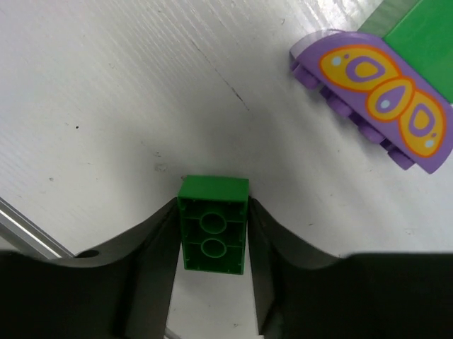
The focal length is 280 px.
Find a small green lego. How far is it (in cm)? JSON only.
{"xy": [211, 201], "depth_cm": 13.1}
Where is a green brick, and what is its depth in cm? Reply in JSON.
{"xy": [420, 38], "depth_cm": 7.8}
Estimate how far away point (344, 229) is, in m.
0.150
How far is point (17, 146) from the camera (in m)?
0.151
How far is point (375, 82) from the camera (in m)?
0.084
